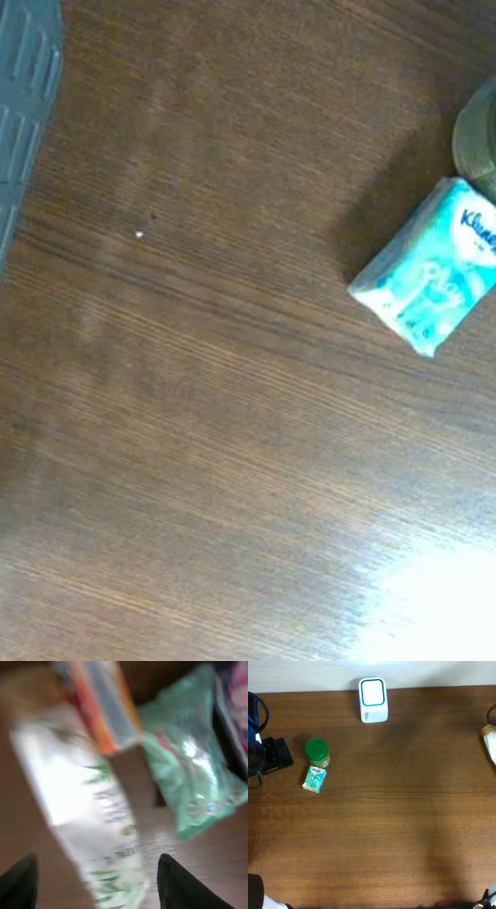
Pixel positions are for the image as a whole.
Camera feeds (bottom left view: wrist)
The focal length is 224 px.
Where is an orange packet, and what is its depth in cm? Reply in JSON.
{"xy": [107, 708], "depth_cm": 13.9}
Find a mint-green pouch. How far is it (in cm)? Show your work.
Location: (190, 779)
Opposite edges: (171, 686), (214, 822)
Span in pixels = sqrt((214 - 171)**2 + (822 - 686)**2) = 143 px
Actual span ~ 11.6 cm
Depth = focal length * actual span / span in pixels = 224 * 11.6 / 143 = 18.2 cm
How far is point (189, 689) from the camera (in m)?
0.16
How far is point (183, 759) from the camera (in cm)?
16.9
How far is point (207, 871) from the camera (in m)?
0.23
